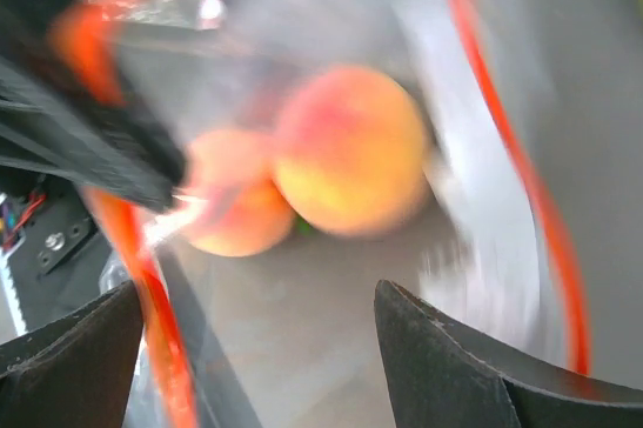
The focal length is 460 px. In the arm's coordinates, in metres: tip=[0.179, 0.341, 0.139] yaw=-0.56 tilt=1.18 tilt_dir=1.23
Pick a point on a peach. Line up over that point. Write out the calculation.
Peach: pixel (350, 135)
Where the gripper would land: (365, 313)
Error right in the image ≈ 0.015 m (measured parallel to the ground, though from here the point appears left of the landing spot)
Error up in the image ≈ 0.077 m
Image right, in the arm's axes = (cos(yaw), sin(yaw)) = (cos(-0.56), sin(-0.56)) = (0.847, -0.531)
Image up, in the arm's axes = (-sin(yaw), cos(yaw)) = (0.531, 0.847)
Move = error right · image right + error up · image up = 0.015 · (0.847, -0.531) + 0.077 · (0.531, 0.847) = (0.054, 0.057) m
Goal = tip + move = (0.179, 0.341) + (0.054, 0.057) = (0.233, 0.398) m
Distance to move = √(0.054² + 0.057²) = 0.079 m
Lined up to begin with (within 0.02 m)? 0.079 ≥ 0.02, so no
